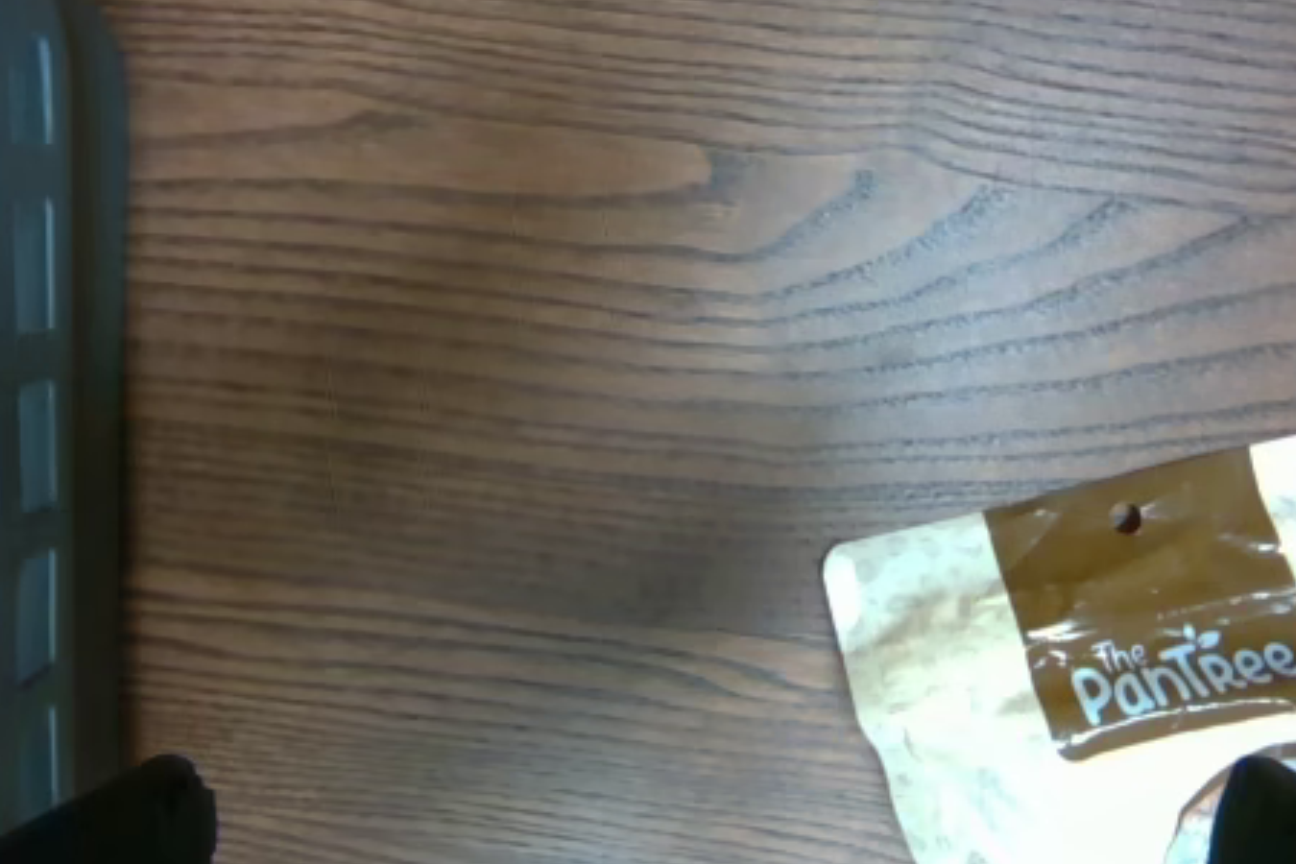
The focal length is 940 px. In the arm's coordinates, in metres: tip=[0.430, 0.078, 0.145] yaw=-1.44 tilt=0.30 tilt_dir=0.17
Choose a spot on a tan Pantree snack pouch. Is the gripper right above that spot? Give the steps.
Tan Pantree snack pouch: at (1127, 632)
Where the gripper would land: (701, 517)
Gap right in the image ≈ 0.115 m
Gap up in the image ≈ -0.030 m
Image right, in the arm's axes = (cos(yaw), sin(yaw)) = (cos(-1.44), sin(-1.44)) = (0.130, -0.991)
Image up, in the arm's axes = (-sin(yaw), cos(yaw)) = (0.991, 0.130)
Move = gap right × image right + gap up × image up = 0.115 × (0.130, -0.991) + (-0.030) × (0.991, 0.130) = (-0.015, -0.118) m
Target = tip + move = (0.430, 0.078) + (-0.015, -0.118) = (0.415, -0.040) m
Distance to move = √((-0.015)² + (-0.118)²) = 0.119 m
Lined up (within 0.02 m)? 0.119 ≥ 0.02, so no
